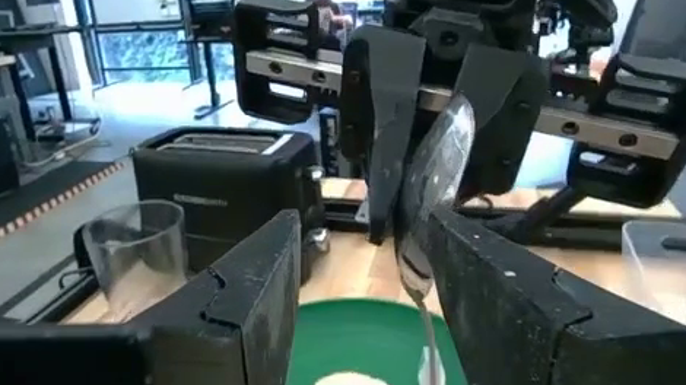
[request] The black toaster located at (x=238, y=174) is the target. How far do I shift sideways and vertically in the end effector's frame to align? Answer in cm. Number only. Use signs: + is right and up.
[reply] [-11, -15]
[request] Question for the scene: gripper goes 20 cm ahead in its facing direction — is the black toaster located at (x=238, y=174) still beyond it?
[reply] Yes.
